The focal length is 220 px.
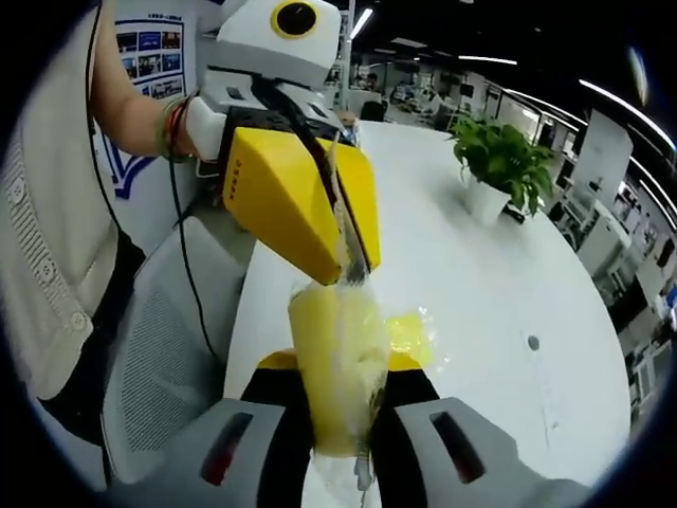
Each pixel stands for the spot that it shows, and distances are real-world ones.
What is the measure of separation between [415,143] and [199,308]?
4.298 feet

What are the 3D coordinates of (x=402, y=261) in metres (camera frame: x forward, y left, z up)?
(0.478, -0.138, -0.024)

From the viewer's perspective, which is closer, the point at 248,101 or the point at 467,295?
the point at 248,101

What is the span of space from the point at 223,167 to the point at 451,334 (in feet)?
1.37

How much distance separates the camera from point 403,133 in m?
1.31

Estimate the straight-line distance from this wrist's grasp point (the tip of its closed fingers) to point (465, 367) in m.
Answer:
0.31

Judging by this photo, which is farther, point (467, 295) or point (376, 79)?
point (376, 79)

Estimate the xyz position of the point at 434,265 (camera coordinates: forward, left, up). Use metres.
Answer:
(0.475, -0.214, -0.032)

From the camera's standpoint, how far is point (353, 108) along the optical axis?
2.37m

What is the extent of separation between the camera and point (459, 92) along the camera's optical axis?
4080 millimetres

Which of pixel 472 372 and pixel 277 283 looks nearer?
pixel 472 372

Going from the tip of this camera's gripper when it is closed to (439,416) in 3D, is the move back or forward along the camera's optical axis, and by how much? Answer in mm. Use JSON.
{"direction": "back", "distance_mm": 77}

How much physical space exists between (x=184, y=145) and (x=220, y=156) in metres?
0.14

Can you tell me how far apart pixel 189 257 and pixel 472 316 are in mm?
530

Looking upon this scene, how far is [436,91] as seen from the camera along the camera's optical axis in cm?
440.4

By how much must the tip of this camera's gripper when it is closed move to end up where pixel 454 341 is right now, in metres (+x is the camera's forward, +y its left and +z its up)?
(0.214, -0.195, -0.108)

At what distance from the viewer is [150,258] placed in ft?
0.80

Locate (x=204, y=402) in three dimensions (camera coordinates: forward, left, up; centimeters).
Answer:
(25.5, 22.4, -25.1)

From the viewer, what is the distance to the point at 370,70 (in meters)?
4.49

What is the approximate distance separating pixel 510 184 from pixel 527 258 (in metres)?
0.24

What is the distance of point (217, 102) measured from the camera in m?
0.06

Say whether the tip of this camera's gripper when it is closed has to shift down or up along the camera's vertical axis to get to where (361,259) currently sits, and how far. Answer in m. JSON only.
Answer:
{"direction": "up", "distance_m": 0.053}

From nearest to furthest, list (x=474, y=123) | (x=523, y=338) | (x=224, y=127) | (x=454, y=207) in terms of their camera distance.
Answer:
(x=224, y=127), (x=523, y=338), (x=474, y=123), (x=454, y=207)

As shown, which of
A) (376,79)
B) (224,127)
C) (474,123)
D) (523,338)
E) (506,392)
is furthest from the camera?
(376,79)

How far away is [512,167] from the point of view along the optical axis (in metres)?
0.44

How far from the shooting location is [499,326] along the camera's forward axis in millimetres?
357

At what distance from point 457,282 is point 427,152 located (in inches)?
34.61
